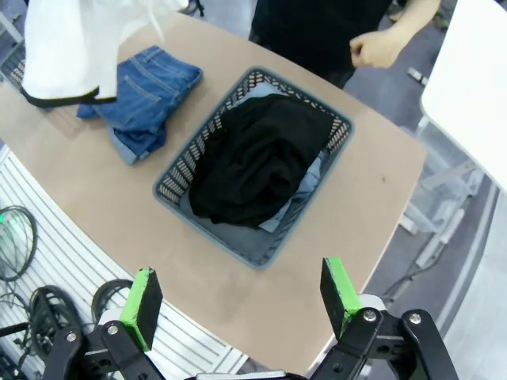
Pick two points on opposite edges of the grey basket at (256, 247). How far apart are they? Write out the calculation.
Real span ≈ 32.2 cm
Edges: (206, 233), (303, 91)
Span in the image = √((303 - 206)² + (233 - 91)²) = 172 px
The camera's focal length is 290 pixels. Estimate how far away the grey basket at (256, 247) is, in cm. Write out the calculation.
Distance = focal length × real span / span in the image = 290 × 32.2 / 172 = 54.3 cm
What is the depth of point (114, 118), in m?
0.545
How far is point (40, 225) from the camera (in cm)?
68.2
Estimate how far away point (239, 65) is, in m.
0.639
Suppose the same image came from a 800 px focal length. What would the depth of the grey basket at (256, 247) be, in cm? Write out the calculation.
Distance = focal length × real span / span in the image = 800 × 32.2 / 172 = 149.8 cm
